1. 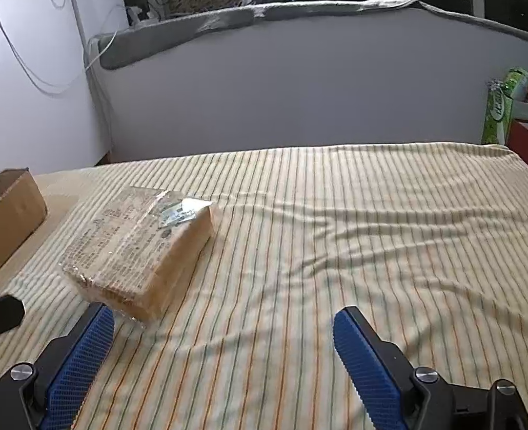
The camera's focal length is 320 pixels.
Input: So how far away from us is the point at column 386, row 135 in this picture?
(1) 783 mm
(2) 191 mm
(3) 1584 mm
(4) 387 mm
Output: 1
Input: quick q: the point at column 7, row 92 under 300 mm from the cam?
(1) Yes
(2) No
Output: 2
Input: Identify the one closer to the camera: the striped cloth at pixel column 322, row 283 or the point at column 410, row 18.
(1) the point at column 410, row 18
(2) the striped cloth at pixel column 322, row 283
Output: 2
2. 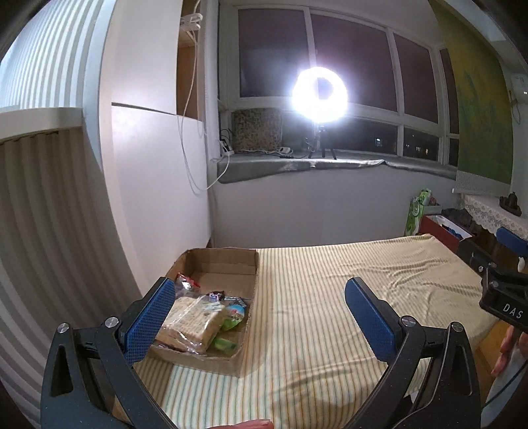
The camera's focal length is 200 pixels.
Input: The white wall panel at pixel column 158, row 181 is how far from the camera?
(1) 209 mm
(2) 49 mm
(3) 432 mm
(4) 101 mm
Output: 3
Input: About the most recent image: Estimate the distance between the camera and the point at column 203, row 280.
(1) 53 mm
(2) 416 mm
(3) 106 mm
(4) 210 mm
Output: 2
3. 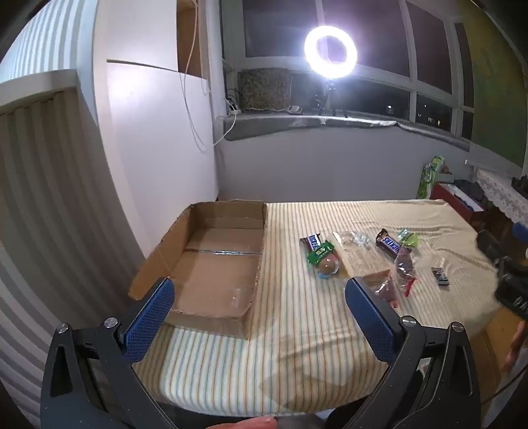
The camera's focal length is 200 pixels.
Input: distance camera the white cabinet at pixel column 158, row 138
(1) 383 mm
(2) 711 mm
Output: 1
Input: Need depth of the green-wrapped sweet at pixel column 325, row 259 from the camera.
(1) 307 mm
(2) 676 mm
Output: 1
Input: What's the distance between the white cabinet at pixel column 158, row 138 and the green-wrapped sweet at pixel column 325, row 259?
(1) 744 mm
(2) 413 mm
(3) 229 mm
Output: 2
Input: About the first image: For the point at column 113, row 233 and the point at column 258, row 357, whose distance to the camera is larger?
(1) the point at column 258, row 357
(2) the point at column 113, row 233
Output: 2
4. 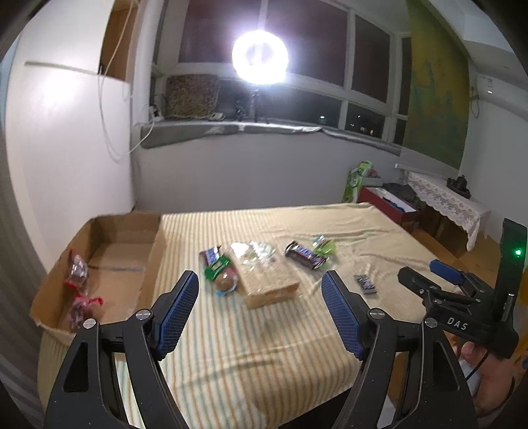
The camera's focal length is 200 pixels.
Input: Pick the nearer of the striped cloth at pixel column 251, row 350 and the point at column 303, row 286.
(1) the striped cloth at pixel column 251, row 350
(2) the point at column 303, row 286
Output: 1
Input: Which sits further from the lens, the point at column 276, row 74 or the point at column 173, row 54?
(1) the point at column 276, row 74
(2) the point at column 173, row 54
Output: 2
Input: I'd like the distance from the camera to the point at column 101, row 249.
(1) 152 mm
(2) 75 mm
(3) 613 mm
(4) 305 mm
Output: 4
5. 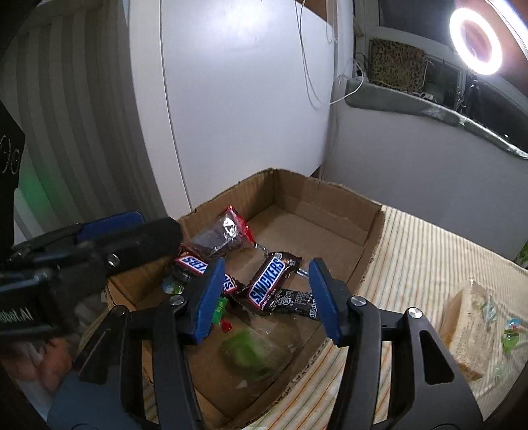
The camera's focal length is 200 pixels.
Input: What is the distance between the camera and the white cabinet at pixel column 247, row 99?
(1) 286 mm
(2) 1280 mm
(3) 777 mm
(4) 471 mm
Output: 1
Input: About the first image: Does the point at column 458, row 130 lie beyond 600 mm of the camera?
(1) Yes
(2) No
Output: 1
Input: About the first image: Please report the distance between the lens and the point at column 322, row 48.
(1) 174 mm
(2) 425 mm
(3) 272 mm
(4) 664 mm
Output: 4
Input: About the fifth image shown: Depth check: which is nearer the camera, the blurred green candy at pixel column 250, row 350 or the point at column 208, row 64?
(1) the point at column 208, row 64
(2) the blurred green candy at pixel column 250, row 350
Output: 2
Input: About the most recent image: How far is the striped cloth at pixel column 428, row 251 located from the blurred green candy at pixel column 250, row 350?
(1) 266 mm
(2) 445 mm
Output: 1
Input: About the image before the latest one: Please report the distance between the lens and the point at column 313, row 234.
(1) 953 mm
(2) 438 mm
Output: 2
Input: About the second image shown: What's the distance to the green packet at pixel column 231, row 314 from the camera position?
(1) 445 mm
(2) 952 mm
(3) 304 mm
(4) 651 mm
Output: 3
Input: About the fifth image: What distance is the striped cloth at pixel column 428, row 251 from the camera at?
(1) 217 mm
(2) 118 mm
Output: 1
